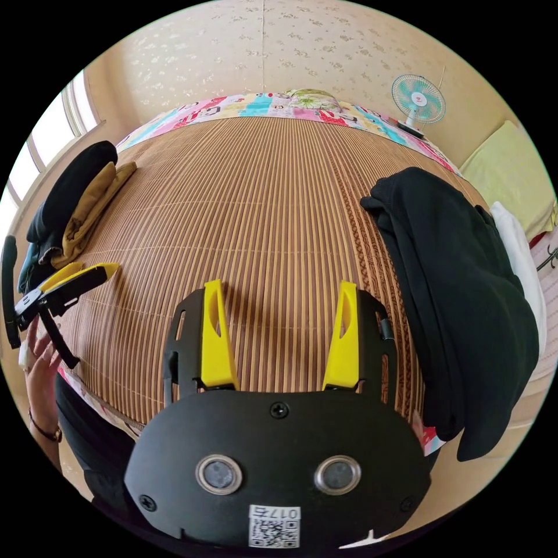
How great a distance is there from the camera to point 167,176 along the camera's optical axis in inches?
10.66

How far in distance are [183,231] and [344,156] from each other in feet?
1.337

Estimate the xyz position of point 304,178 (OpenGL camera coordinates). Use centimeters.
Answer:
(4.6, 20.0, -26.8)

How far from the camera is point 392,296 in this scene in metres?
0.190

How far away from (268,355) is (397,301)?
182 mm

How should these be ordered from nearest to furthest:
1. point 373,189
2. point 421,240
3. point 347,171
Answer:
point 421,240 → point 373,189 → point 347,171

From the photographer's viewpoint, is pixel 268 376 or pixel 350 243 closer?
pixel 268 376

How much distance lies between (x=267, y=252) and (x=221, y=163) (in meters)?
0.263

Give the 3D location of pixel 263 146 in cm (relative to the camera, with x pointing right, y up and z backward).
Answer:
(-4.1, 34.2, -31.5)

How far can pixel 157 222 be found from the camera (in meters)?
0.218

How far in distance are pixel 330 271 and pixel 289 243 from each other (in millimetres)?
64

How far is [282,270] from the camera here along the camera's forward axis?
7.68 inches

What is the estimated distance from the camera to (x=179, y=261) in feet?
0.630

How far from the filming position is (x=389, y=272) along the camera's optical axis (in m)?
0.204

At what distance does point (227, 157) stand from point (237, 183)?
121 millimetres

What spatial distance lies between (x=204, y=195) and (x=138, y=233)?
136 millimetres

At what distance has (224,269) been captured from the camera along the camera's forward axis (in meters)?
0.191

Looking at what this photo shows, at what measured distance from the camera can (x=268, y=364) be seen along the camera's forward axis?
15.5 cm

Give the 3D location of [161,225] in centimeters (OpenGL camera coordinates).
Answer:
(-19.4, 9.7, -21.5)

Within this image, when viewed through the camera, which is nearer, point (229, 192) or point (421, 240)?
point (421, 240)

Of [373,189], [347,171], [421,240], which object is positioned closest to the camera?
[421,240]

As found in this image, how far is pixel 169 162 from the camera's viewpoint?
29.6 cm
